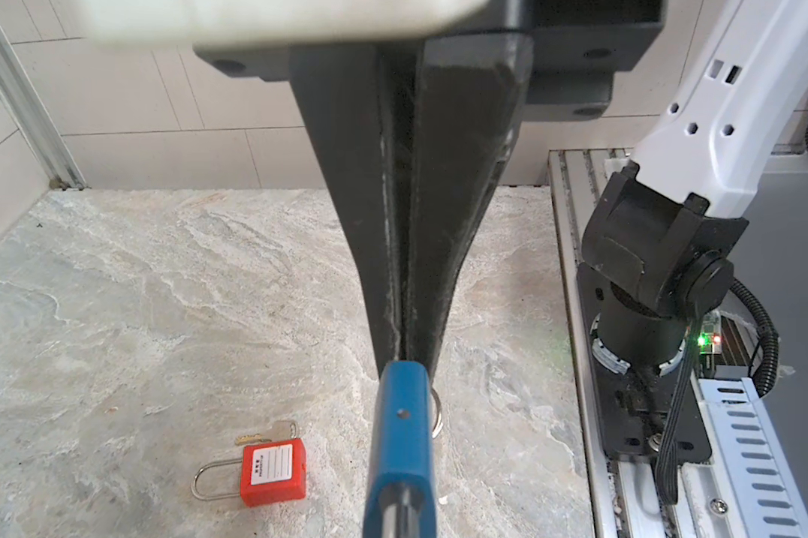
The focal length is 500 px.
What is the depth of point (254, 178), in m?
0.763
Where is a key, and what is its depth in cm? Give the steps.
Pixel: (285, 430)
Edge pixels: (243, 435), (298, 429)
Size in the image = sqrt((298 - 243)^2 + (435 - 429)^2) = 55 px
Physical size: about 4.6 cm
Depth = focal length * physical size / size in the image = 500 * 4.6 / 55 = 41.8 cm
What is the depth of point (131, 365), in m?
0.495
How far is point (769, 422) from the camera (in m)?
0.374
